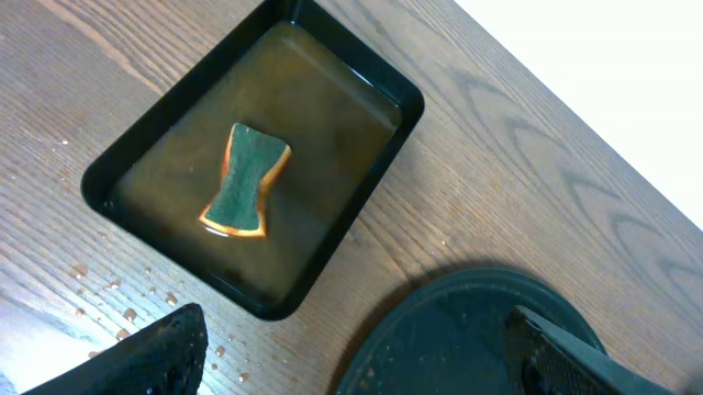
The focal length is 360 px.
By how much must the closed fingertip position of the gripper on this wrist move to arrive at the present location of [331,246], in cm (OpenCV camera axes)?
(-2.1, 1.2, 24.4)

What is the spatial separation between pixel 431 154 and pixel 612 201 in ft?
0.945

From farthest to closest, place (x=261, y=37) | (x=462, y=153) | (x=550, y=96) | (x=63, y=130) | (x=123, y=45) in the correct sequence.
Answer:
(x=550, y=96) → (x=462, y=153) → (x=261, y=37) → (x=123, y=45) → (x=63, y=130)

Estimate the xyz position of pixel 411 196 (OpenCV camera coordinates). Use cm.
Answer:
(6.1, -0.1, 38.4)

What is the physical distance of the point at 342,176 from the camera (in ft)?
1.178

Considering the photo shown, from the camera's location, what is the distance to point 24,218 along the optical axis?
267 millimetres

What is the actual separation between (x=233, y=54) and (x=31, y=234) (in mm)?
219

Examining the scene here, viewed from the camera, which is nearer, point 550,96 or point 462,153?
point 462,153

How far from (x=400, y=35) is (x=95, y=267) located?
0.388m

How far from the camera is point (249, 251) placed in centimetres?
31.4

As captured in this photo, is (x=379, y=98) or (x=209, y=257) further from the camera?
(x=379, y=98)

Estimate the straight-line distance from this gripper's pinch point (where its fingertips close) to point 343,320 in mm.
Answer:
251

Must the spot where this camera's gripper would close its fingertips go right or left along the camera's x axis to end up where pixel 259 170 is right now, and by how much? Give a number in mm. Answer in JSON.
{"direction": "left", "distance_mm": 81}

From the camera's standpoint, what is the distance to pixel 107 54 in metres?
0.310

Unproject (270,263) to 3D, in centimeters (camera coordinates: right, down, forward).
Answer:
(-7.5, 5.9, 31.9)

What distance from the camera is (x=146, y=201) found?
0.294 m

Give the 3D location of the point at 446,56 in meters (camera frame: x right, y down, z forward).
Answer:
(0.114, -0.177, 0.443)

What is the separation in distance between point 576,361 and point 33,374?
34.0cm

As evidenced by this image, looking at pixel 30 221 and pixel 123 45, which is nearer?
pixel 30 221

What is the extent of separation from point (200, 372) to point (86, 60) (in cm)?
32.7

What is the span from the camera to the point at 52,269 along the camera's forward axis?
266mm

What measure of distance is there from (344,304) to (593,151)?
0.415 meters

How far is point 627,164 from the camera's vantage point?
514 mm

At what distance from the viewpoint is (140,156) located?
297 millimetres

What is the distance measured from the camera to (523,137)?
0.458 metres

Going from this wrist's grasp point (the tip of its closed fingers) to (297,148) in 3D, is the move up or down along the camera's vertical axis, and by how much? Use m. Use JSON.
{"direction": "up", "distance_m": 0.082}

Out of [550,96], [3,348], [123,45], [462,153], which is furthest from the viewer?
[550,96]
